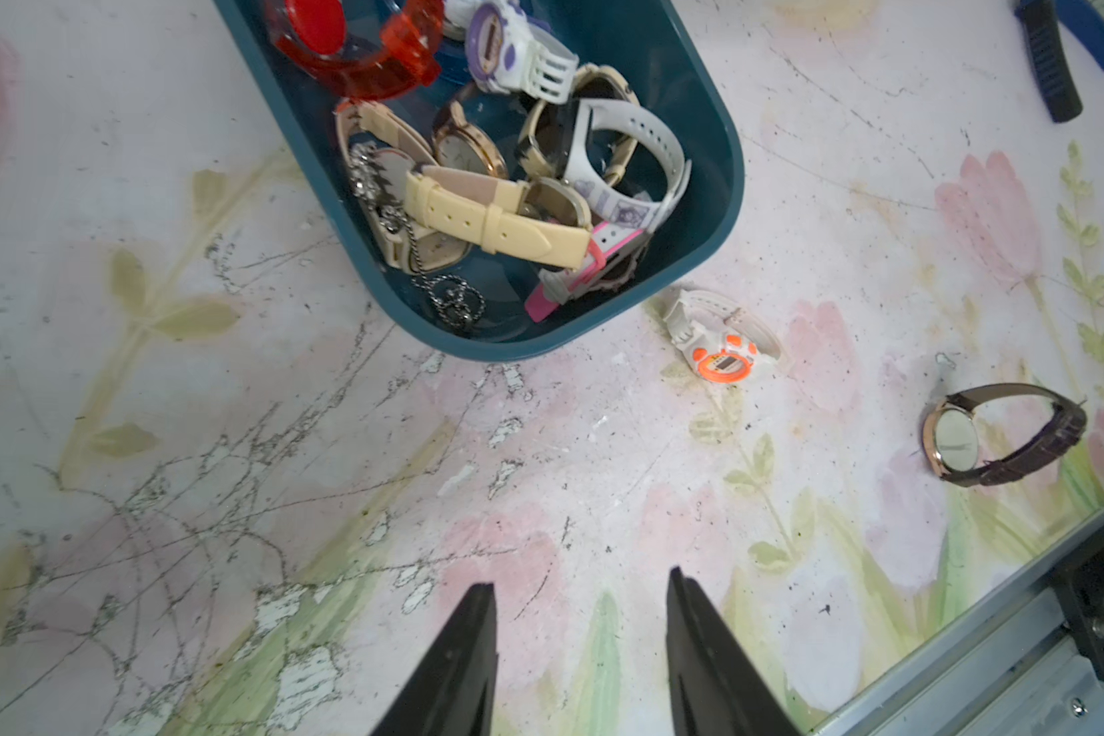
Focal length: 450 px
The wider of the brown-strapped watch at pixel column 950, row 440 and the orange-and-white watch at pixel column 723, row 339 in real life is the brown-strapped watch.
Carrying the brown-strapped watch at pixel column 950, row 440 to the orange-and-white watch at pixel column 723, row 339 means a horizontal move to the left in the frame.
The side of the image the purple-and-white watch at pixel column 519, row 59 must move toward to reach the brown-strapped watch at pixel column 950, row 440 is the right.
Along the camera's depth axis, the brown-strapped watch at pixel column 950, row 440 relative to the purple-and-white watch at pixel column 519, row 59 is farther.
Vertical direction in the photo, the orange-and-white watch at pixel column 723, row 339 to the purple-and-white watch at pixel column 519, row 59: up.
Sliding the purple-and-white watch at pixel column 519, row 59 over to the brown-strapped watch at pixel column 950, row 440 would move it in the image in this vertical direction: down.
